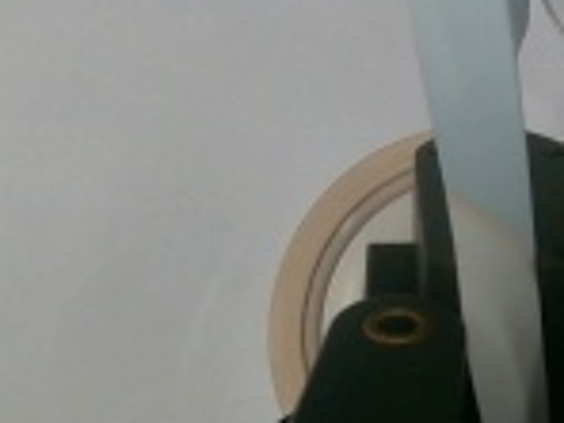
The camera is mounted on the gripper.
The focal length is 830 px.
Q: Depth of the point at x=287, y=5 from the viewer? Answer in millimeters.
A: About 265mm
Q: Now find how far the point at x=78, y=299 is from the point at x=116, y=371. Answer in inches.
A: About 1.0in
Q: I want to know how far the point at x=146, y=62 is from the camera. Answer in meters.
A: About 0.268m
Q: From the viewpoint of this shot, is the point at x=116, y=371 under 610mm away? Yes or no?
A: Yes
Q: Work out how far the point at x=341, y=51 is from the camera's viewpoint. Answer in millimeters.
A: About 260mm
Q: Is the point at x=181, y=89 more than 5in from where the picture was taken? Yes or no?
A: Yes
